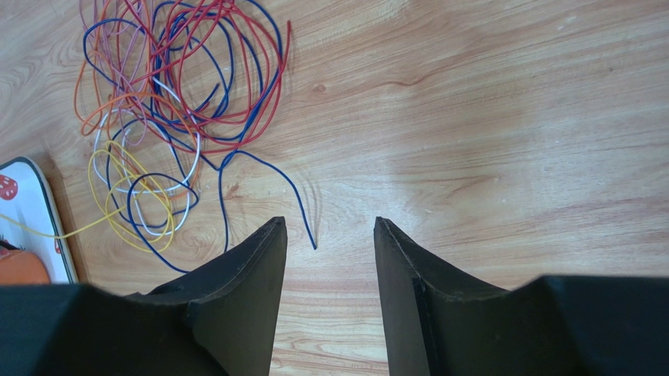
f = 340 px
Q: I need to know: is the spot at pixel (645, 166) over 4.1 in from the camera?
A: yes
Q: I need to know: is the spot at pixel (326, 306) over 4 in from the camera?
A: yes
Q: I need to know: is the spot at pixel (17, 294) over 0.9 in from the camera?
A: yes
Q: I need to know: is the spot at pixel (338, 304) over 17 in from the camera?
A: no
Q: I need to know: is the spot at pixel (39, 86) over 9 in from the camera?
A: yes
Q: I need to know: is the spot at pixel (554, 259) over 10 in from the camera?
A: no
